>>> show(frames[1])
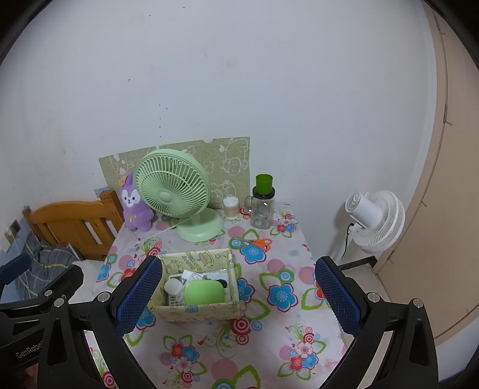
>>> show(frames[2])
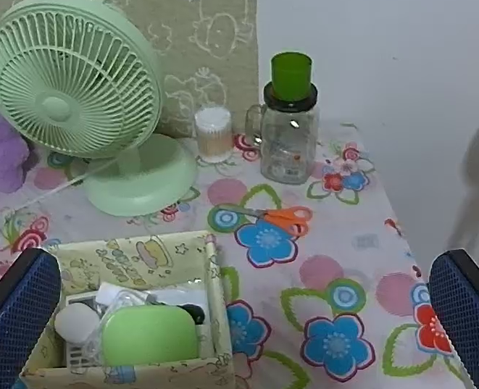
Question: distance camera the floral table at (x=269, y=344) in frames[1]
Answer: 12.8 in

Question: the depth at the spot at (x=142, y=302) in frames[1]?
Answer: 3.0 in

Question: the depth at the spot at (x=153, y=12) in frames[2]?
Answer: 23.6 in

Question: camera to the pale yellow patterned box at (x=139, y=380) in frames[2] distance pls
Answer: 14.2 in

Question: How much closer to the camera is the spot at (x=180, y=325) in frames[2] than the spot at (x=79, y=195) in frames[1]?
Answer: 8.8 in

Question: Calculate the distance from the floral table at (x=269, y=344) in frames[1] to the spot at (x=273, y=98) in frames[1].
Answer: 27.3 in

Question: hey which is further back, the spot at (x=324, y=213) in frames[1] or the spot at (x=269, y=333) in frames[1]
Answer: the spot at (x=324, y=213) in frames[1]

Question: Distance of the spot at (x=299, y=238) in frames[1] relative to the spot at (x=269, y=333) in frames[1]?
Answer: 13.1 in

